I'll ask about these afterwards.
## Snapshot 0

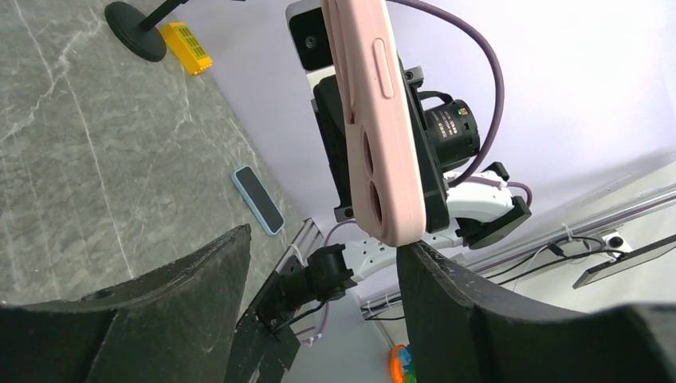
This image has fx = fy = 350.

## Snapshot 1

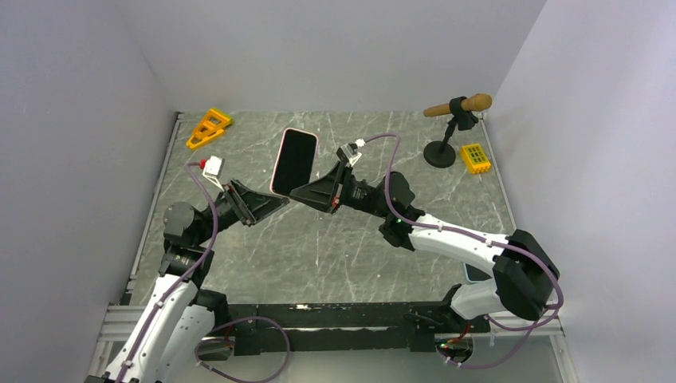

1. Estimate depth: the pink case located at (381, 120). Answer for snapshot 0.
103 mm.
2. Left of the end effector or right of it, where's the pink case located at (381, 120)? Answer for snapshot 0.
I'm going with right.
